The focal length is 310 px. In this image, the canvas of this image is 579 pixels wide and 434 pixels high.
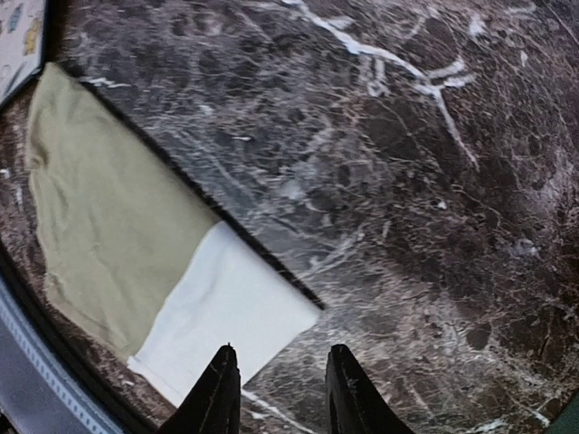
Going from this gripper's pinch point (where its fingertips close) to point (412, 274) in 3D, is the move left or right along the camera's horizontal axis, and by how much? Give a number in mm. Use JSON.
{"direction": "right", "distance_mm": 67}

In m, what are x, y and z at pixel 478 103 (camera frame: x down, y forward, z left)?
(-0.057, 0.127, -0.099)

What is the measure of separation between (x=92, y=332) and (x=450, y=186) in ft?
0.907

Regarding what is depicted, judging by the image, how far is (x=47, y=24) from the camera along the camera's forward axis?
0.210m

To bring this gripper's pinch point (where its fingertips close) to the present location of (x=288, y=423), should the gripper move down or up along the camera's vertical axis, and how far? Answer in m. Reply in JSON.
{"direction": "down", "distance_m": 0.090}

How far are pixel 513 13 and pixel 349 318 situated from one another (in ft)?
0.647

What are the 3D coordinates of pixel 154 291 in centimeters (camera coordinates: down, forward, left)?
(5.1, 19.6, 8.7)

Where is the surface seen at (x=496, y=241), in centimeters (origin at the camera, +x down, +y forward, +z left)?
(1.3, 13.3, -11.1)

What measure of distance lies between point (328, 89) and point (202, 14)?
0.324ft

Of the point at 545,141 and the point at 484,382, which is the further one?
the point at 484,382

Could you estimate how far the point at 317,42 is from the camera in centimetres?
14.6

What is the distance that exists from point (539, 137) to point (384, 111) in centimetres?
8.7

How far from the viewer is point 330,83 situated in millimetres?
148

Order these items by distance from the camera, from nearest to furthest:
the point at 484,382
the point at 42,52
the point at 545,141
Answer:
the point at 545,141
the point at 484,382
the point at 42,52

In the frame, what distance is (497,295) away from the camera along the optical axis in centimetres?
13.5

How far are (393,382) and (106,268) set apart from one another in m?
0.215

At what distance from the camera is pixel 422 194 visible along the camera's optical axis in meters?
0.142

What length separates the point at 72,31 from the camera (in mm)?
199

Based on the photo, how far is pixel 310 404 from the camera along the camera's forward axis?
0.571 ft

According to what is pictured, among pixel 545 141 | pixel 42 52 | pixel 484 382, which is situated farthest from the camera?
pixel 42 52

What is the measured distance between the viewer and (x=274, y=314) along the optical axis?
0.170m

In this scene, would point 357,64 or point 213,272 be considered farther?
point 213,272

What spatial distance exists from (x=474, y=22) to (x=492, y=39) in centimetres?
1.3

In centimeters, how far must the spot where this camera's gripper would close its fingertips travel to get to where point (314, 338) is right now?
7.8

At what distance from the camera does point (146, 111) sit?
18.2 cm

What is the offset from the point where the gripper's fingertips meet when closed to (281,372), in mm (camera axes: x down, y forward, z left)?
(44, 83, 0)

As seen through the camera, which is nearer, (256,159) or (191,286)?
(256,159)
